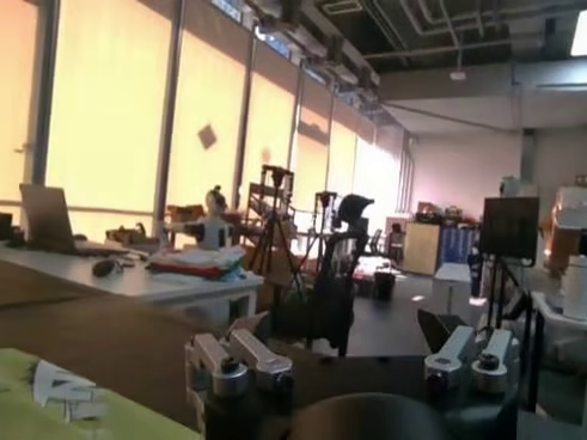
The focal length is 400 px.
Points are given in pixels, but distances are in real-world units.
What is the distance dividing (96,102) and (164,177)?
106.1 centimetres

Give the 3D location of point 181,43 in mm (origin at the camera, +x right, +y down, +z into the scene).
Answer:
(-1274, -2014, 4634)

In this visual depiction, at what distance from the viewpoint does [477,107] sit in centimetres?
661.0

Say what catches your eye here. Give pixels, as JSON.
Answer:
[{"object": "shirt", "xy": [16, 396]}]

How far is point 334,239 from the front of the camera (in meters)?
2.02

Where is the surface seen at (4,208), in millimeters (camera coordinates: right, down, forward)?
(-2411, -93, 3484)

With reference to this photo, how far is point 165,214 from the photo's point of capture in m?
4.78

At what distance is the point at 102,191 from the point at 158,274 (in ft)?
10.51

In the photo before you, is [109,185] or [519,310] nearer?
[519,310]

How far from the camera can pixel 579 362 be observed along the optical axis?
2.98 m

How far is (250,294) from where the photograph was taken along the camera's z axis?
147.5 centimetres

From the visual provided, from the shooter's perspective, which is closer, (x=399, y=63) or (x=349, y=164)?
(x=399, y=63)

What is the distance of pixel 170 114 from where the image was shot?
182.67 inches

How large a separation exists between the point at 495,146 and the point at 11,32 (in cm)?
712.6

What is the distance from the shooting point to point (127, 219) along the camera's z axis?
4.38 metres

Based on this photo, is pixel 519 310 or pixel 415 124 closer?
pixel 519 310

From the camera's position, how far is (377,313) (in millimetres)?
4453

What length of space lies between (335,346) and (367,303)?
2.87 metres
